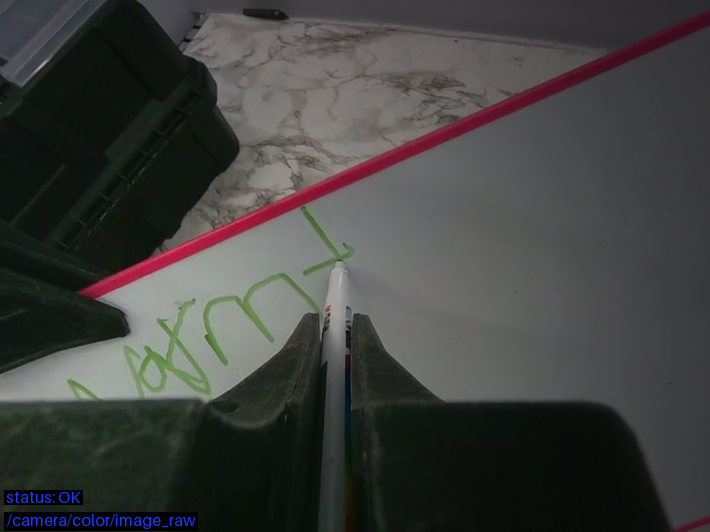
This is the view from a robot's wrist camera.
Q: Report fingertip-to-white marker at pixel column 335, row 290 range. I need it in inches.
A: The fingertips are 0.8in from the white marker at pixel column 335, row 290.
